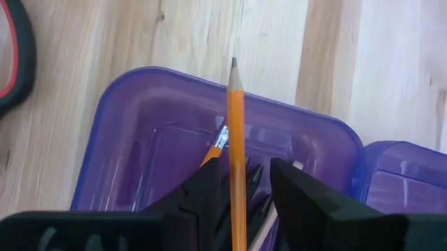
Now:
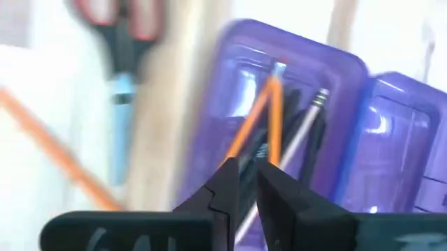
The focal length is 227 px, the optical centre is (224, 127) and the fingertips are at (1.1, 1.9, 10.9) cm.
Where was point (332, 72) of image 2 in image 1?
[309, 141]
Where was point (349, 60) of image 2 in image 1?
[333, 128]
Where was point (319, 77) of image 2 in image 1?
[290, 146]
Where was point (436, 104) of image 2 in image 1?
out of view
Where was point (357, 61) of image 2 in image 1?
[343, 129]
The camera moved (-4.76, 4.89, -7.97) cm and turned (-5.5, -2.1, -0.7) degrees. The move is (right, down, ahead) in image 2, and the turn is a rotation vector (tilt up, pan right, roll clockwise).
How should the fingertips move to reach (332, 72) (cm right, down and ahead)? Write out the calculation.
Same point in image 1: (309, 141)
Lens distortion: small
With the camera's turn undone = (309, 141) rotated by (5.5, 2.1, 0.7) degrees = (318, 120)
Shift in y = 120 - 72 = 48 px
Pixels from centre = 120 - 127 = -7 px
Depth = (focal length * move down - pixels from centre * move ahead) / shift = (227 * 4.89 - (-7) * (-7.97)) / 48 = (1110.03 - 55.79) / 48 = 1054.24 / 48 = 22.0 cm
Right of the camera: about 10.6 cm
Down from the camera: about -5.4 cm
From the fingertips = (right, down, depth) - fingertips = (10.6, -5.4, 22.0) - (1.1, 1.9, 10.9) = (9.5, -7.3, 11.1) cm
Would closing now pinch that exact spot? no
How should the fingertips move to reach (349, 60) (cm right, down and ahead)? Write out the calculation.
Same point in image 1: (333, 128)
Lens distortion: small
With the camera's turn undone = (333, 128) rotated by (5.5, 2.1, 0.7) degrees = (344, 107)
Shift in y = 107 - 60 = 47 px
Pixels from centre = 107 - 127 = -20 px
Depth = (focal length * move down - pixels from centre * move ahead) / shift = (227 * 4.89 - (-20) * (-7.97)) / 47 = (1110.03 - 159.4) / 47 = 950.63 / 47 = 20.2 cm
Right of the camera: about 11.3 cm
Down from the camera: about -6.0 cm
From the fingertips = (right, down, depth) - fingertips = (11.3, -6.0, 20.2) - (1.1, 1.9, 10.9) = (10.2, -7.9, 9.3) cm
Would closing now pinch that exact spot? no
